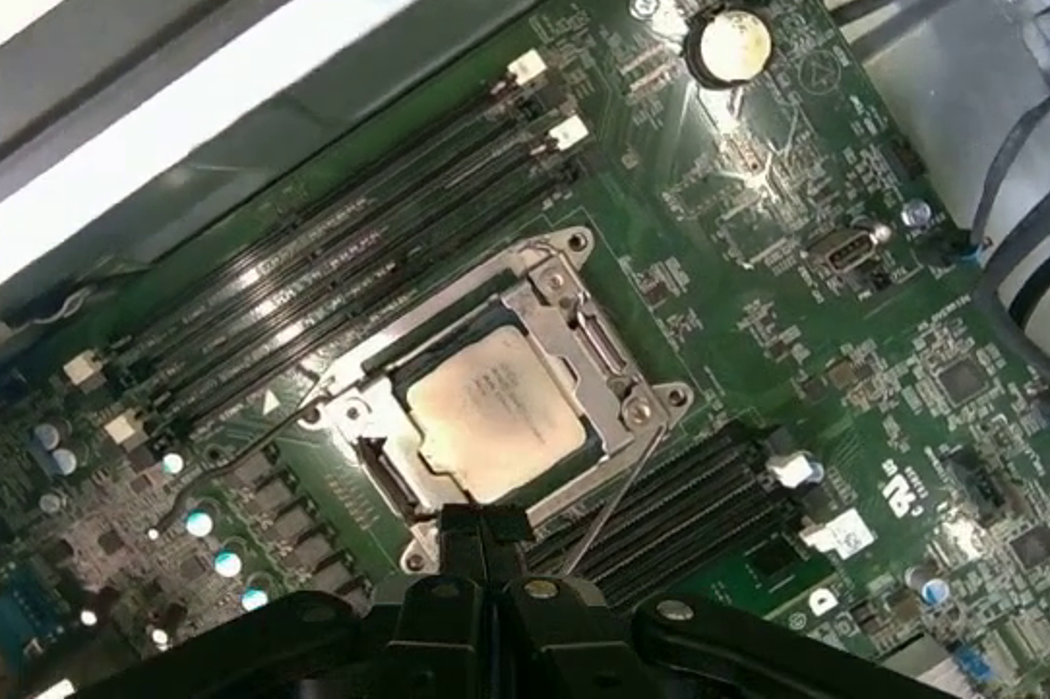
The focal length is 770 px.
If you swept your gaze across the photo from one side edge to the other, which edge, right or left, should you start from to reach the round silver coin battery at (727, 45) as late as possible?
left

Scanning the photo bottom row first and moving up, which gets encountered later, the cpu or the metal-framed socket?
the metal-framed socket

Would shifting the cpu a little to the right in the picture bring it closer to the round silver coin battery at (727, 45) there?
yes

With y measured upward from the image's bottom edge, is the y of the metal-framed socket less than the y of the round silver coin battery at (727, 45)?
yes

